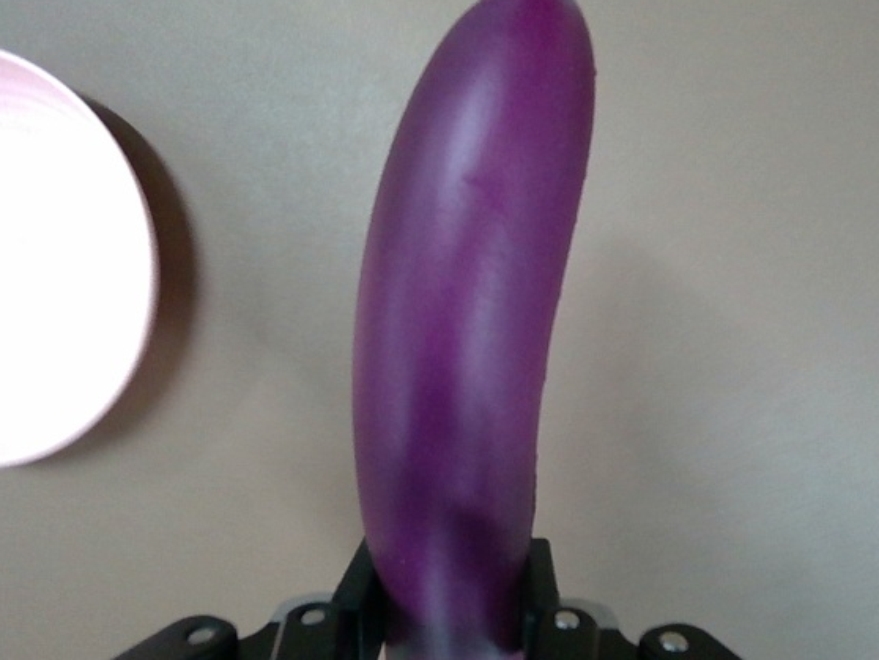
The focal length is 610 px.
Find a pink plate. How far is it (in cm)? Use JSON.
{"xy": [49, 263], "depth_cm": 29.9}
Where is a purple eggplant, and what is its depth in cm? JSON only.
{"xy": [465, 311], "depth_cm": 11.6}
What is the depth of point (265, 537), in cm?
30.7
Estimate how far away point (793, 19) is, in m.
0.259
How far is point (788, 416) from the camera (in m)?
0.274
